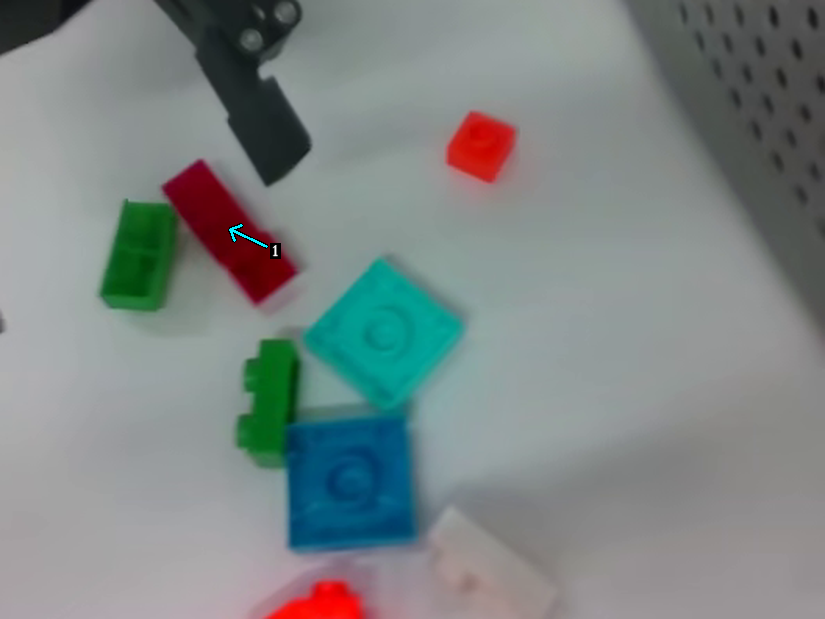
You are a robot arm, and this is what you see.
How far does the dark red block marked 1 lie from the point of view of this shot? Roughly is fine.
From where the picture was taken, the dark red block marked 1 is about 11 in away.
